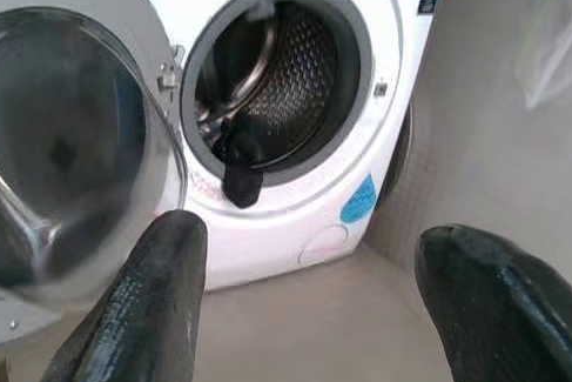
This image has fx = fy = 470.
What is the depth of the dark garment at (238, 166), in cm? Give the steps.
Physical size ~ 17.1 cm
Edges: (237, 206), (241, 114)
Size in pixels = sqrt((241 - 237)**2 + (206 - 114)**2) = 92 px
Distance from the camera = focal length * physical size / size in pixels = 470 * 17.1 / 92 = 87.4 cm
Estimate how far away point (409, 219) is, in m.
1.07
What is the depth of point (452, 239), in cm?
8.5
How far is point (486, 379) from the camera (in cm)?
7.3
